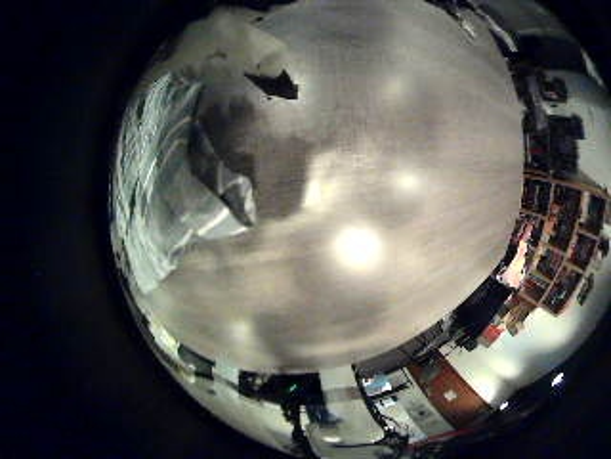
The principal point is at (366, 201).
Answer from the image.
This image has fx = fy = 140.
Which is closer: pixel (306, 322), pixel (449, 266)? Pixel (306, 322)
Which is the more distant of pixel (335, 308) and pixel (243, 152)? Pixel (335, 308)
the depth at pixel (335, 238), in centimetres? 11.9 cm
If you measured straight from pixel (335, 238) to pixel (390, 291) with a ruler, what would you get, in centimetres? 10.5 cm
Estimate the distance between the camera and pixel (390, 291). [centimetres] 15.8 cm
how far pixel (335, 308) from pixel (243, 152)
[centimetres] 17.8 cm
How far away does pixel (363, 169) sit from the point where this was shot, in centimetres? 11.4 cm
